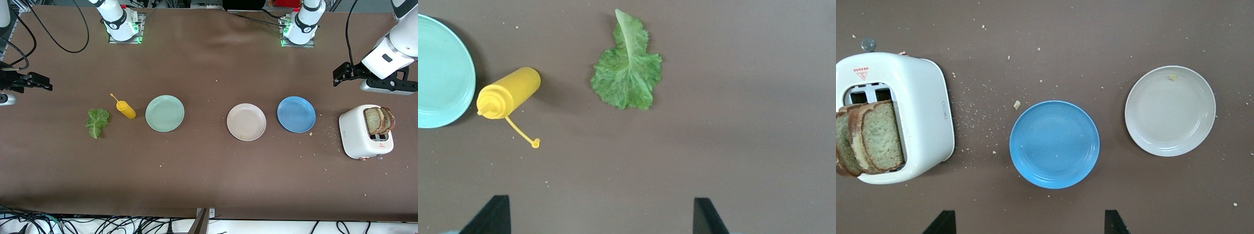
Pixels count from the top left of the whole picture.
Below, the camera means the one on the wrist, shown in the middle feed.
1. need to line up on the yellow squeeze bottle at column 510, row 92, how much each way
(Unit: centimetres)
14.0 cm to the left and 2.8 cm up in the gripper frame.
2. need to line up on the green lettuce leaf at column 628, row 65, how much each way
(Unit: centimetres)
1.9 cm to the right and 6.0 cm up in the gripper frame.
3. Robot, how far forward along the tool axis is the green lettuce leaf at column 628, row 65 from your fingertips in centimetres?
About 35.9 cm.
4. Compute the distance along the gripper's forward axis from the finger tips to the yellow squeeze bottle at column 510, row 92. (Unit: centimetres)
Looks like 25.9 cm.
